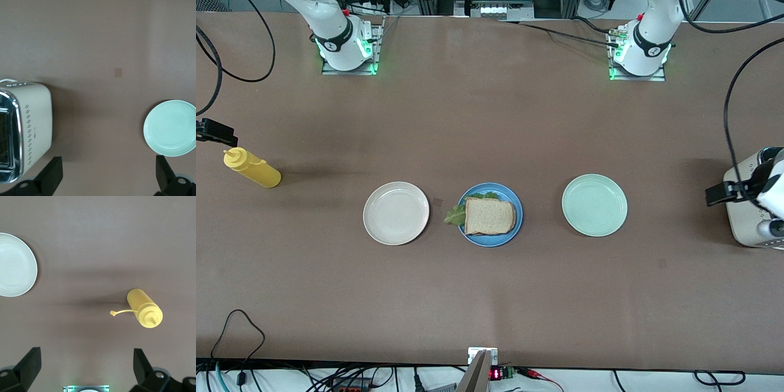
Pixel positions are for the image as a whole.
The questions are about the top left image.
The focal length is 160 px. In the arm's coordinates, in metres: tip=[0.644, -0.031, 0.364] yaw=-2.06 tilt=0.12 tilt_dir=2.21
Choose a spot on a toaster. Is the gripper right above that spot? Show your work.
Toaster: pixel (18, 127)
Going straight down, the gripper lands at: (122, 96)
Gap right in the image ≈ -0.245 m
Gap up in the image ≈ -0.041 m
Image right, in the arm's axes = (cos(yaw), sin(yaw)) = (cos(-2.06), sin(-2.06)) = (-0.470, -0.883)
Image up, in the arm's axes = (-sin(yaw), cos(yaw)) = (0.883, -0.470)
Move = gap right × image right + gap up × image up = -0.245 × (-0.470, -0.883) + (-0.041) × (0.883, -0.470) = (0.079, 0.236) m
New position = tip + move = (0.644, -0.031) + (0.079, 0.236) = (0.723, 0.205) m
Length of the move = √(0.079² + 0.236²) = 0.249 m
Lined up (within 0.02 m)? 0.249 ≥ 0.02, so no
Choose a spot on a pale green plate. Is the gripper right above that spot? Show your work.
Pale green plate: pixel (174, 128)
Going straight down, the gripper lands at: (122, 96)
Gap right in the image ≈ 0.175 m
Gap up in the image ≈ -0.110 m
Image right, in the arm's axes = (cos(yaw), sin(yaw)) = (cos(-2.06), sin(-2.06)) = (-0.470, -0.883)
Image up, in the arm's axes = (-sin(yaw), cos(yaw)) = (0.883, -0.470)
Move = gap right × image right + gap up × image up = 0.175 × (-0.470, -0.883) + (-0.110) × (0.883, -0.470) = (-0.179, -0.103) m
New position = tip + move = (0.644, -0.031) + (-0.179, -0.103) = (0.465, -0.134) m
Length of the move = √((-0.179)² + (-0.103)²) = 0.207 m
Lined up (within 0.02 m)? 0.207 ≥ 0.02, so no
